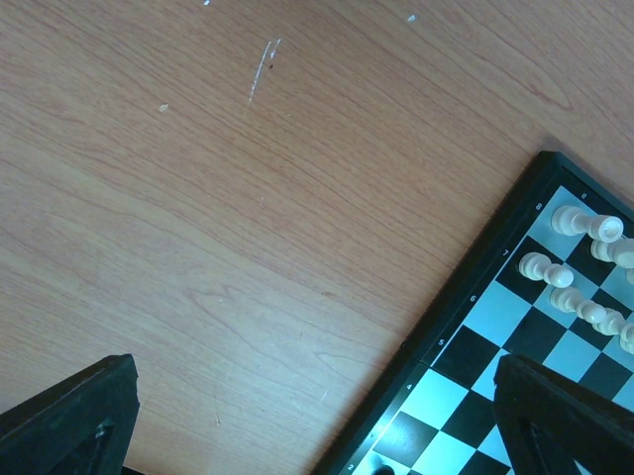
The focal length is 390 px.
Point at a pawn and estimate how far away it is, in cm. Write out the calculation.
Position in the image: (536, 266)
Edges: (521, 259), (570, 283)
Apparent size = sqrt((570 - 521)^2 + (283 - 259)^2) = 55 px
Actual size: about 2.9 cm
Depth = focal length * actual size / apparent size = 390 * 2.9 / 55 = 20.6 cm
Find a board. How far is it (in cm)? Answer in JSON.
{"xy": [423, 421], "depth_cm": 23.8}
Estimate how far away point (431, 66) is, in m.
0.208
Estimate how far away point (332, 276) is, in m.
0.226
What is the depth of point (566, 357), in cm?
24.2
